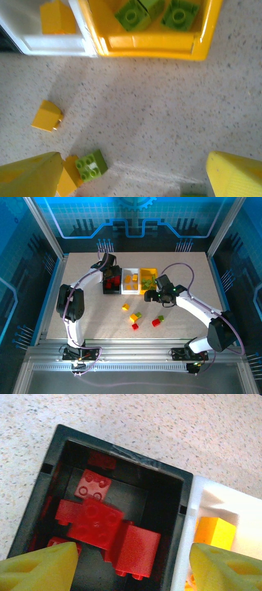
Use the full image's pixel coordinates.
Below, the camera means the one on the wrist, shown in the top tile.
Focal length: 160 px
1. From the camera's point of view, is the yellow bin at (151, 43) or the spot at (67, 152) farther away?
It's the spot at (67, 152).
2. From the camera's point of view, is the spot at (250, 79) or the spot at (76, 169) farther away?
It's the spot at (76, 169).
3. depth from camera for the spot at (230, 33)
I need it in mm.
About 176 mm.
